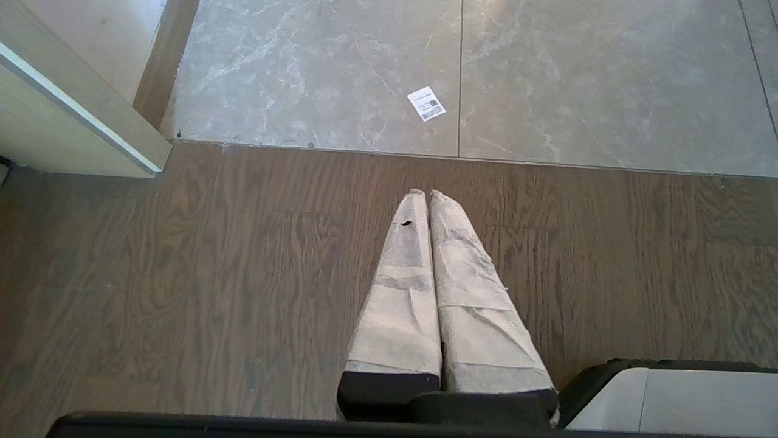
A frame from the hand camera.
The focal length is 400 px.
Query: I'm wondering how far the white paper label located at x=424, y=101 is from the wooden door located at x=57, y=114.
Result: 607 mm
